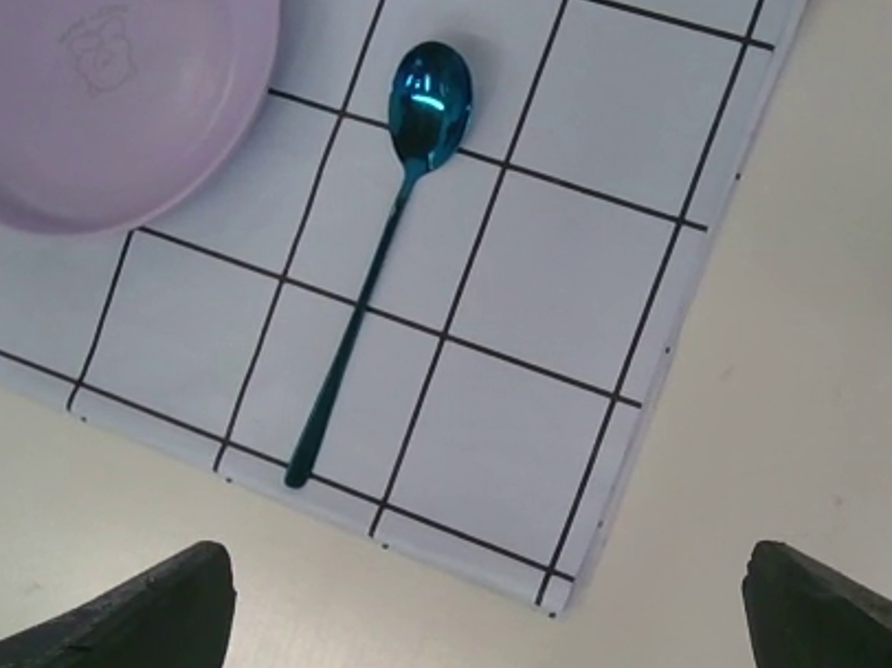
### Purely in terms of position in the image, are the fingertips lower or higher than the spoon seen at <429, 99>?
lower

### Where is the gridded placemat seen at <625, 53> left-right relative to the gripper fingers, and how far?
right: 61mm

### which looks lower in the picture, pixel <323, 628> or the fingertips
pixel <323, 628>

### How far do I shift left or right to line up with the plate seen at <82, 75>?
left: 200mm

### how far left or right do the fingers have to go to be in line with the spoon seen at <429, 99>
left: 25mm

